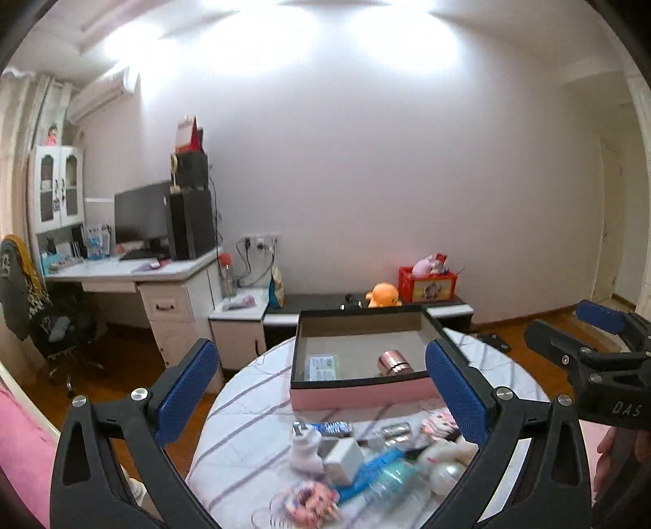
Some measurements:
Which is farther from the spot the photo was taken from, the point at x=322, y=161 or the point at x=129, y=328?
the point at x=129, y=328

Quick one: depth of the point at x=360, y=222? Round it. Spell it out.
one hundred forty-five centimetres

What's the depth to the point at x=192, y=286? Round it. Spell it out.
one hundred six centimetres

